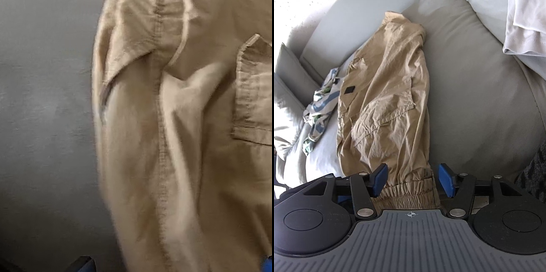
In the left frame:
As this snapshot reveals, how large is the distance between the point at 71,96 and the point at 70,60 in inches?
0.97

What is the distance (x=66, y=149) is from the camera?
0.582ft

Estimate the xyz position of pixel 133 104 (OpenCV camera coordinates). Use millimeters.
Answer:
(-1, -14, 159)

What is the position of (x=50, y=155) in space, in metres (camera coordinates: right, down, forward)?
(-0.041, 0.009, 0.174)

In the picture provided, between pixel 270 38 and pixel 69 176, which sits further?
pixel 270 38

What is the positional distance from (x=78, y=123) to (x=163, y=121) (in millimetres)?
50

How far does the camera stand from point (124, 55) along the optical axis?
0.543 feet

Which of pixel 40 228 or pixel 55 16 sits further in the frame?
pixel 55 16

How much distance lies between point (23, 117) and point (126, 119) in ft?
0.191

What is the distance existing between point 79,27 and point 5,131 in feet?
0.268

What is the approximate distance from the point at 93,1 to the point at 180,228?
0.160m

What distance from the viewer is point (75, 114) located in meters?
0.187

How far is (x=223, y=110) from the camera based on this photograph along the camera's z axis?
0.169m

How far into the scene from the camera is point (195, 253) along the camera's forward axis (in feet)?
0.450

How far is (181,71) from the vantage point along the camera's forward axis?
0.173 m

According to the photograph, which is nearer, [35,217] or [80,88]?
[35,217]

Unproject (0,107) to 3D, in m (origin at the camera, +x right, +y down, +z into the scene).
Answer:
(-0.069, -0.015, 0.178)

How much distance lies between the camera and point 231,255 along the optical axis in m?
0.148

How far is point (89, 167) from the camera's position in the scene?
17.6 centimetres

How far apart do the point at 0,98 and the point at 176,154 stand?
9.6 centimetres

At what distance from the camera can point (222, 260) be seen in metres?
0.146
